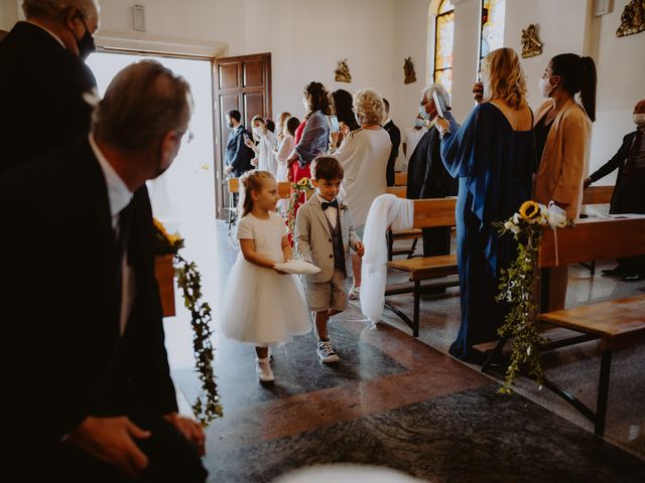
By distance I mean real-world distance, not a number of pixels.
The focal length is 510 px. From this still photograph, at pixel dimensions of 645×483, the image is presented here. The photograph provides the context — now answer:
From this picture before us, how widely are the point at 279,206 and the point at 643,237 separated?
5.22m

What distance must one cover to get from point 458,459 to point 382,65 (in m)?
10.9

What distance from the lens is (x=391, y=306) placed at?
443cm

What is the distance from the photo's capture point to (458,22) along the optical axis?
32.4 feet

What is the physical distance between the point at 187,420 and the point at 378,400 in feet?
5.50

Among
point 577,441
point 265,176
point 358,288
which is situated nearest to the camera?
point 577,441

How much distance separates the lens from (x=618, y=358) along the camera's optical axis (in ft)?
11.7

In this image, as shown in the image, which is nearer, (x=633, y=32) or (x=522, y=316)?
(x=522, y=316)

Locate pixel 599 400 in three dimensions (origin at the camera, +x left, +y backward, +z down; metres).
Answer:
(-1.38, -2.53, 0.79)

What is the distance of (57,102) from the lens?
1.55 meters

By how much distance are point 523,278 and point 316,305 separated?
51.1 inches

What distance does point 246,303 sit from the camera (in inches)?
120

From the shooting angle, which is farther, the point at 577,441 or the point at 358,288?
the point at 358,288

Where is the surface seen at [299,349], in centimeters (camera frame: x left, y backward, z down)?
(17, -371, 79)

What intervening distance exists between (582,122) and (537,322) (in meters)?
1.47

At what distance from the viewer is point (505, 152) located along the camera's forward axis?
3.21 metres

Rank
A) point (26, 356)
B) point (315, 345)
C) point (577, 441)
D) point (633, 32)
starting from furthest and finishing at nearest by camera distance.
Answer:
1. point (633, 32)
2. point (315, 345)
3. point (577, 441)
4. point (26, 356)

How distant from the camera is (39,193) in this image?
1010mm

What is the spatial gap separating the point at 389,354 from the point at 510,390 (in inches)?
37.2

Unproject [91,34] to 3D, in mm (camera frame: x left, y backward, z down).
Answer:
(836, -1837, -748)

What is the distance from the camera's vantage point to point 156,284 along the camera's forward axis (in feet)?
4.60

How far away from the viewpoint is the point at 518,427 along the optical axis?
8.54 ft

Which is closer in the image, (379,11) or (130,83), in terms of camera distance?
(130,83)
